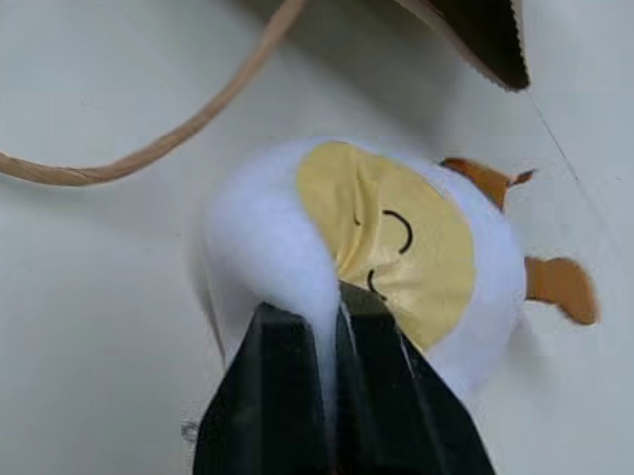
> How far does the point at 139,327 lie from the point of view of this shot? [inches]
4.6 inches
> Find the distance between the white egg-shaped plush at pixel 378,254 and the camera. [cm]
10.7 centimetres
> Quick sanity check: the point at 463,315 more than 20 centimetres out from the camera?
No
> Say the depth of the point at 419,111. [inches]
7.9 inches
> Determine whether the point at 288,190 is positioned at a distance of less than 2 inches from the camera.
No
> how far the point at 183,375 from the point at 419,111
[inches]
5.2 inches
